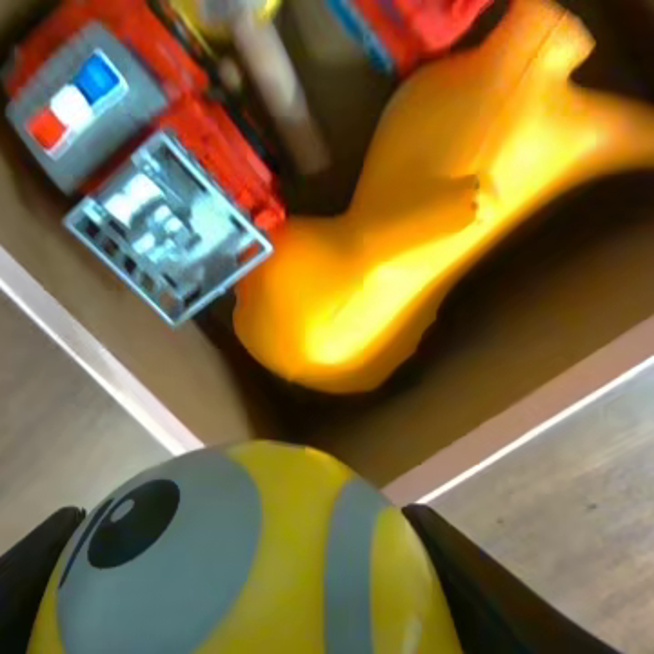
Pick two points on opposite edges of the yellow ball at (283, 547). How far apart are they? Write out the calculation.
Actual span ≈ 4.7 cm
Edges: (66, 547), (422, 547)
Span in the image = 422 - 66 = 356 px
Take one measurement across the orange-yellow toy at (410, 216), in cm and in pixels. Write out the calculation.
Actual span ≈ 13.3 cm
Edges: (236, 333), (597, 92)
Span in the image = √((597 - 236)² + (333 - 92)²) = 434 px
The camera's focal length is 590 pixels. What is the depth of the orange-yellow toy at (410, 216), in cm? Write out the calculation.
Depth = focal length × actual span / span in the image = 590 × 13.3 / 434 = 18.1 cm
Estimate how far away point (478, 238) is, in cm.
17.9
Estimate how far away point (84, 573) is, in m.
0.074
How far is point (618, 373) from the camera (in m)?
0.153
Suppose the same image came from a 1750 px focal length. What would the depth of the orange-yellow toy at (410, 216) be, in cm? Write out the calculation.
Depth = focal length × actual span / span in the image = 1750 × 13.3 / 434 = 53.6 cm
